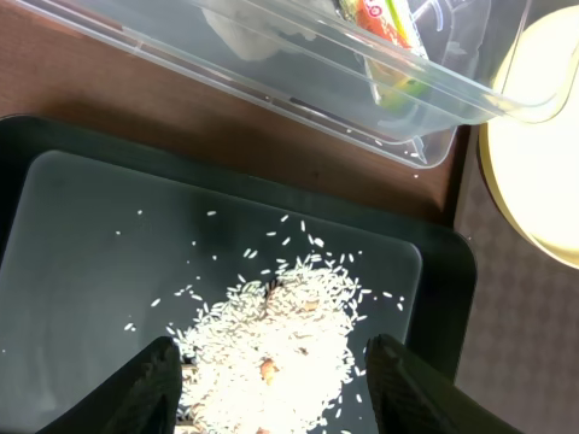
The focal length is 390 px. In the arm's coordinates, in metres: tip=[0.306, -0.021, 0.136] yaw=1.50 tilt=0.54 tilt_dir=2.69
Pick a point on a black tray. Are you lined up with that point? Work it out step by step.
Black tray: at (45, 279)
Spot straight below the gripper: (215, 283)
Gap right in the image ≈ -0.095 m
Gap up in the image ≈ 0.004 m
Image right, in the arm's axes = (cos(yaw), sin(yaw)) = (cos(1.50), sin(1.50)) = (0.071, 0.997)
Image up, in the arm's axes = (-sin(yaw), cos(yaw)) = (-0.997, 0.071)
Move = gap right · image right + gap up · image up = -0.095 · (0.071, 0.997) + 0.004 · (-0.997, 0.071) = (-0.011, -0.094) m
Goal = tip + move = (0.306, -0.021) + (-0.011, -0.094) = (0.295, -0.115) m
Distance to move = √((-0.011)² + (-0.094)²) = 0.095 m
Lined up (within 0.02 m)? 0.095 ≥ 0.02, so no
